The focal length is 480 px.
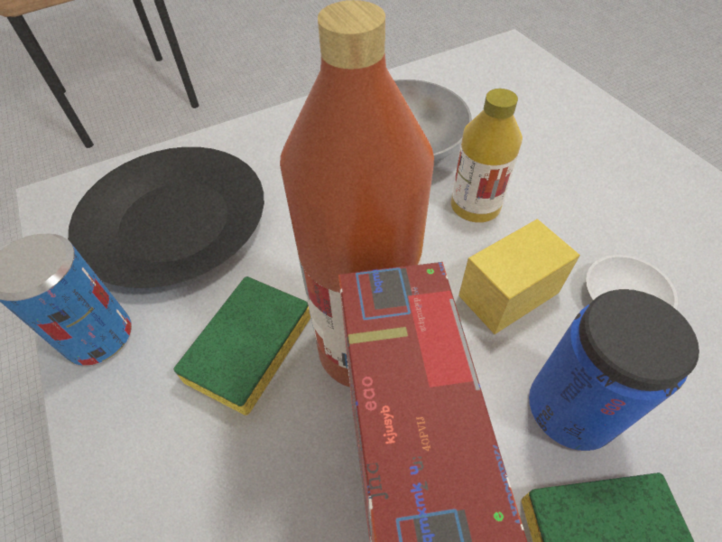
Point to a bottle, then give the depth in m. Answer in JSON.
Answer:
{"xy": [353, 172], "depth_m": 0.239}

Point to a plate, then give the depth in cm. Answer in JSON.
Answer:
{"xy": [167, 217], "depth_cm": 56.2}

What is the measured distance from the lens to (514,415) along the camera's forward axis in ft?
1.373

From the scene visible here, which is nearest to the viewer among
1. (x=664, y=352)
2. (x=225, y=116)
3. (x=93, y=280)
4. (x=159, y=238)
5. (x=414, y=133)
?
(x=414, y=133)

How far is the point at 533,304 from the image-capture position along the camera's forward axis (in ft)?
1.537

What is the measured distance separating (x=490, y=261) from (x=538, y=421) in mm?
143

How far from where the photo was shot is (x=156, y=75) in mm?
1859

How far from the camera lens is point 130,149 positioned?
1.600 metres

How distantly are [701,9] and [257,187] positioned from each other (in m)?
2.421

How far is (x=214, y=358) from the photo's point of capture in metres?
0.426

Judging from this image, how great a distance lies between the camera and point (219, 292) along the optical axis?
50.2cm

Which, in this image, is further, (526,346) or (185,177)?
(185,177)

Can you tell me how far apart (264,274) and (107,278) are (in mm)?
158

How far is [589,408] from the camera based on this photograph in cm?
33.7

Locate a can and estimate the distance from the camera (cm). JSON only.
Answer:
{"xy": [62, 299], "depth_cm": 37.9}

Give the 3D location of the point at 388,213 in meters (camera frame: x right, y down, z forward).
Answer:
(0.015, -0.030, 0.254)

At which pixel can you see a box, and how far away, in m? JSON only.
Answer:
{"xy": [516, 275], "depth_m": 0.428}

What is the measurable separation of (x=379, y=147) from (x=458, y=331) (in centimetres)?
9.9

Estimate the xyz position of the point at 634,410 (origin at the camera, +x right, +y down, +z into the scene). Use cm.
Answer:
(18.2, 9.3, 31.9)

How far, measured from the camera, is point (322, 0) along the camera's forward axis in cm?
219.4

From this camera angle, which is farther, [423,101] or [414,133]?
[423,101]
